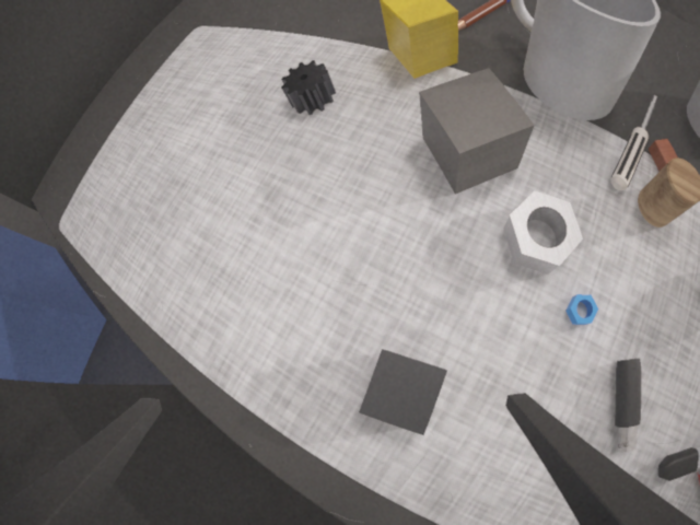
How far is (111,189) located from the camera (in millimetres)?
286

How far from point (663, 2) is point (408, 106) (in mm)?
1897

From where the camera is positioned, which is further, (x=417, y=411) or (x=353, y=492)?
(x=353, y=492)

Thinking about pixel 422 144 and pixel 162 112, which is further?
pixel 162 112

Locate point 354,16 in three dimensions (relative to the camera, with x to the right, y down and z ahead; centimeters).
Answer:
(0.5, -22.6, 27.8)

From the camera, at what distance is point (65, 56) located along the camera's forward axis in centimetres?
28.2

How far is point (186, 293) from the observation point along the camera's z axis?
0.769 feet

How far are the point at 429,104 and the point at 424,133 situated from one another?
0.04 meters

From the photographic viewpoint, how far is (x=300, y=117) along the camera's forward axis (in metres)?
0.25

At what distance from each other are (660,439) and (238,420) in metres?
0.27

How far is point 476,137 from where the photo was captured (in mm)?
168

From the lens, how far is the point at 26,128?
286mm

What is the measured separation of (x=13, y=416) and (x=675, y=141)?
0.83 meters

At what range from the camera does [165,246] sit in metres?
0.25

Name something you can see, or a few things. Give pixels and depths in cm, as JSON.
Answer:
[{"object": "plug", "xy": [628, 404], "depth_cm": 14.4}, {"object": "cube", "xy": [403, 392], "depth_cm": 15.7}, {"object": "cylinder", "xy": [669, 193], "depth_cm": 14.5}, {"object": "gear", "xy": [308, 88], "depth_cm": 23.0}, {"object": "nut", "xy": [555, 219], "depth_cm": 18.3}]

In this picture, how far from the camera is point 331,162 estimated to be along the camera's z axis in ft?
0.78

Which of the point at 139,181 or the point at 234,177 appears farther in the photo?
the point at 139,181

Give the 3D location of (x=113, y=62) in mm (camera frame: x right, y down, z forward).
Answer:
(-309, -260, 346)
